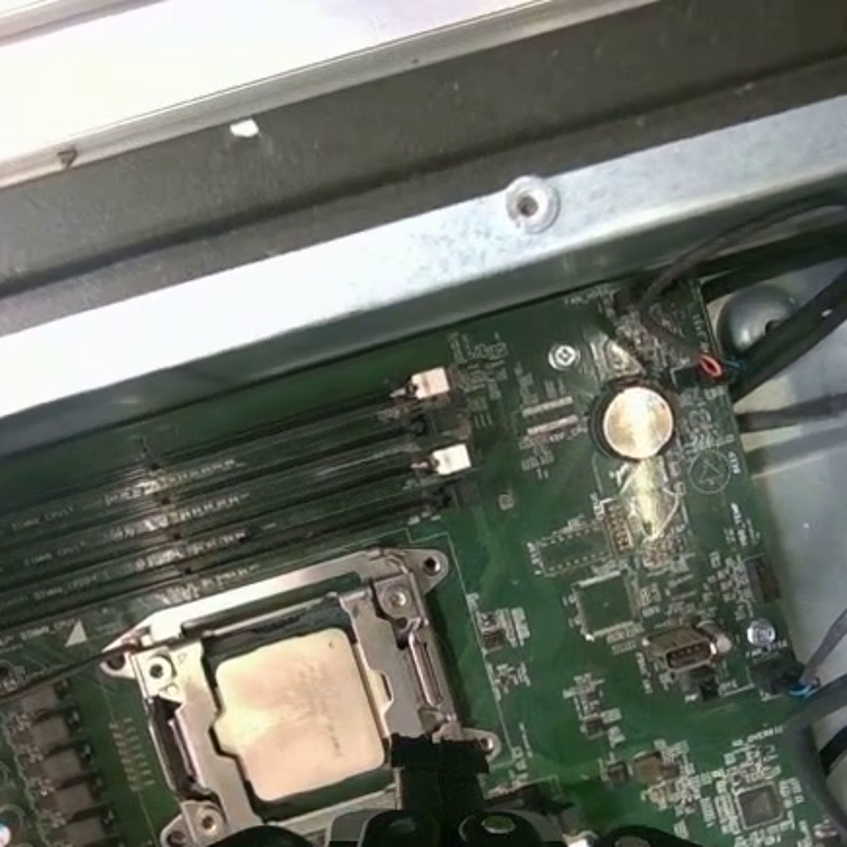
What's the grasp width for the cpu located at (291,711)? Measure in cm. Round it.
4 centimetres.
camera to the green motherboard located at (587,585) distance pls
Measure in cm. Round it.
23 centimetres.
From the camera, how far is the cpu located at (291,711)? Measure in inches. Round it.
9 inches.
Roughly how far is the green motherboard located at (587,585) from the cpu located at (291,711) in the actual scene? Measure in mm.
93 millimetres.
